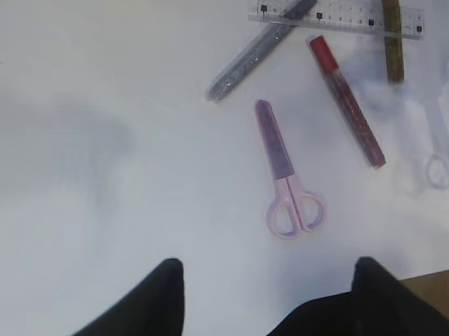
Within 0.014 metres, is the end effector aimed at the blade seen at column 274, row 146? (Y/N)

N.

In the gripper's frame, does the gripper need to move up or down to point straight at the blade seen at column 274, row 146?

In the end effector's frame, the vertical direction toward the blade seen at column 274, row 146 is down.

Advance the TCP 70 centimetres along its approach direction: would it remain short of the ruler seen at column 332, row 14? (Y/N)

N.

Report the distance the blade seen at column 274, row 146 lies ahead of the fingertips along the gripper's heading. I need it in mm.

Looks like 231 millimetres.

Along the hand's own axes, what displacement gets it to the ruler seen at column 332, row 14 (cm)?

It's 6 centimetres right, 8 centimetres up and 28 centimetres forward.

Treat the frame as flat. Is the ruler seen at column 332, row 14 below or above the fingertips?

In the frame, the ruler seen at column 332, row 14 is above the fingertips.

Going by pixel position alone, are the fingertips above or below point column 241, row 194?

The fingertips appear below point column 241, row 194 in the image.

